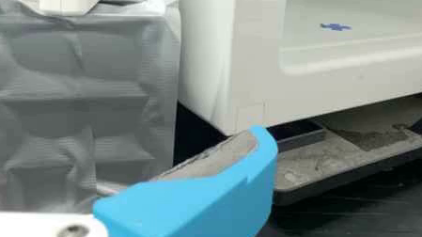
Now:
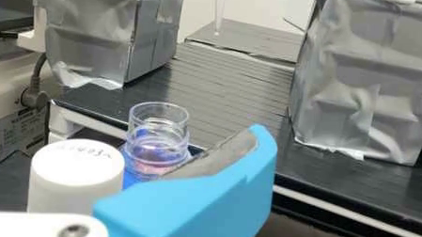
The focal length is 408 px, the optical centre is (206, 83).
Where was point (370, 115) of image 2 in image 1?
[92, 167]
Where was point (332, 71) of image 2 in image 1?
[16, 126]
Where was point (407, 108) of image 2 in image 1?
[135, 146]
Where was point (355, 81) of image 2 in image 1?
[55, 130]
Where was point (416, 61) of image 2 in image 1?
[125, 86]
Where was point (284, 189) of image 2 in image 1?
out of view
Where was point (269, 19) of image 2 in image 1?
hidden
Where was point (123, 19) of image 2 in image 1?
out of view
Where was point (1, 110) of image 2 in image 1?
out of view
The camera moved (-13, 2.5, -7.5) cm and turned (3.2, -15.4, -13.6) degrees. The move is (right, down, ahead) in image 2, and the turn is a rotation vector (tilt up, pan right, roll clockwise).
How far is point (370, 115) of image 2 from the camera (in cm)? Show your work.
Match in image 1: (92, 167)
Lens distortion: small
With the camera's turn undone = (92, 167) rotated by (-3.2, 15.4, 13.6) degrees = (184, 171)
Parallax in x = 184 − 370 = -186 px
Pixels from centre = 184 − 206 = -22 px
Depth = (focal length × move right − pixels from centre × move ahead) / parallax = (408 × (-13) − (-22) × (-7.5)) / (-186) = (-5304 − 165) / (-186) = -5469 / (-186) = 29.4 cm
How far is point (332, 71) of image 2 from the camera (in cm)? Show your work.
Match in image 1: (16, 126)
Lens distortion: small
With the camera's turn undone = (16, 126) rotated by (-3.2, 15.4, 13.6) degrees = (129, 114)
Parallax in x = 129 − 332 = -203 px
Pixels from centre = 129 − 206 = -77 px
Depth = (focal length × move right − pixels from centre × move ahead) / parallax = (408 × (-13) − (-77) × (-7.5)) / (-203) = (-5304 − 577.5) / (-203) = -5881.5 / (-203) = 29.0 cm
